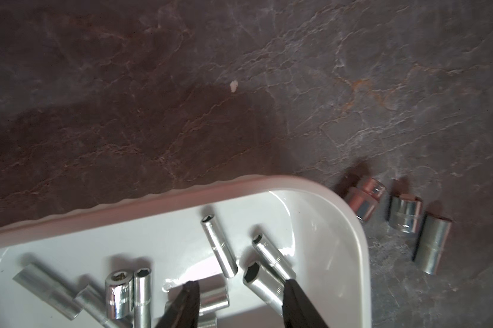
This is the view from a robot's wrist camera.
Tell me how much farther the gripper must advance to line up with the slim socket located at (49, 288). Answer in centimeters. Something like 2.8 centimeters.
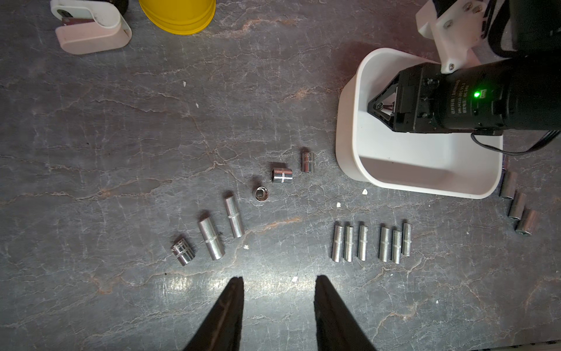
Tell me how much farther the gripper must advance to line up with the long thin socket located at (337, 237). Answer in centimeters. Something like 15.1 centimeters.
